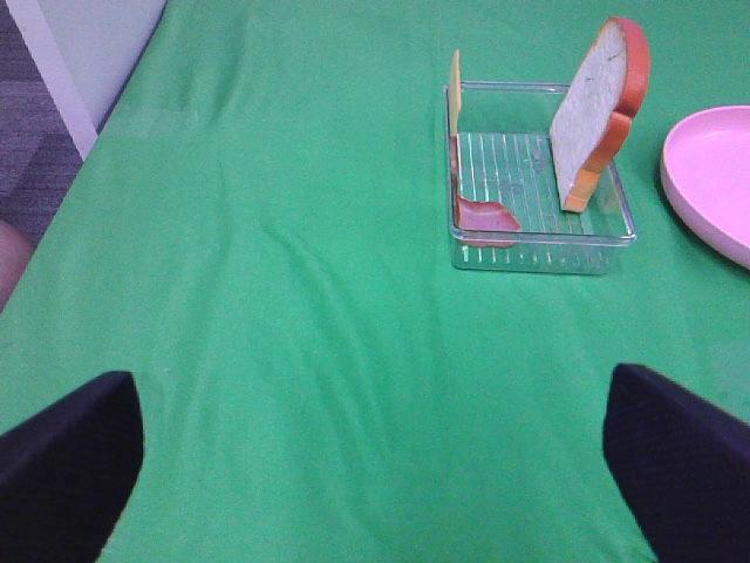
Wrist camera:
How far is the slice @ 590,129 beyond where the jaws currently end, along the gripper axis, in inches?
14.2 inches.
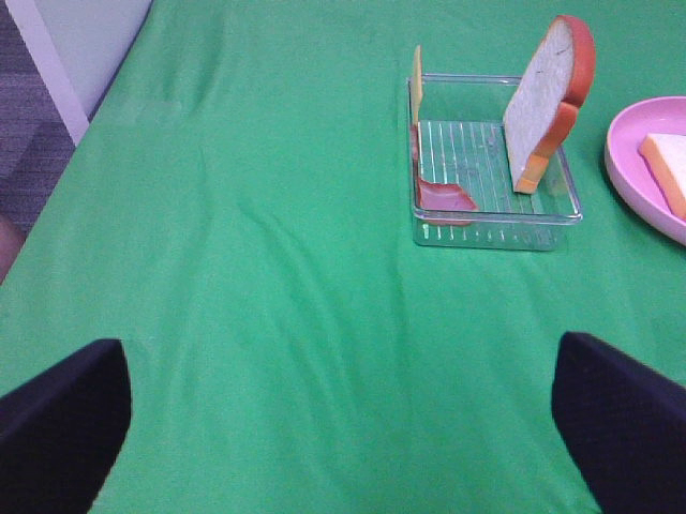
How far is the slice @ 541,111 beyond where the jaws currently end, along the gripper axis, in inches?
14.3 inches.
